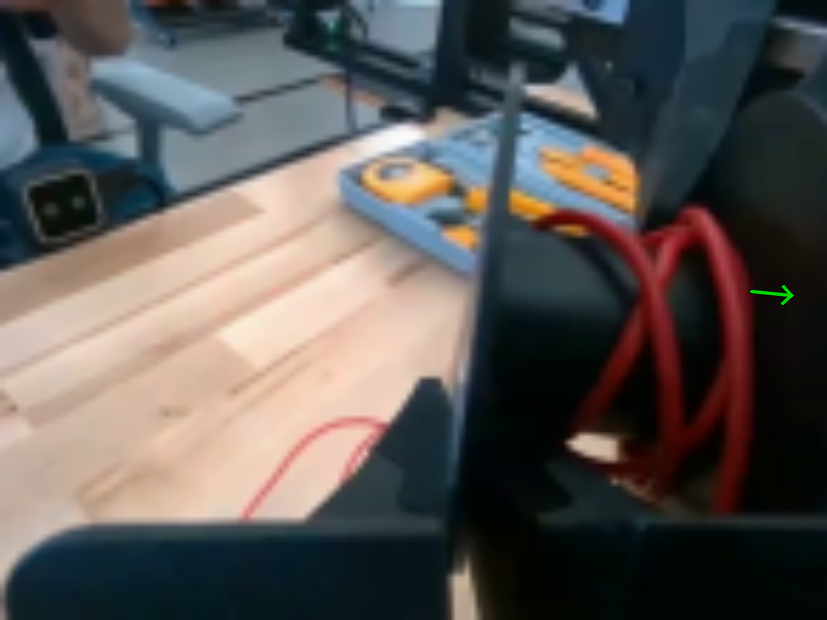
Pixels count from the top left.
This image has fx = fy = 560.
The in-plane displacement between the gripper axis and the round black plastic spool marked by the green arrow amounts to 47 mm right and 29 mm up.
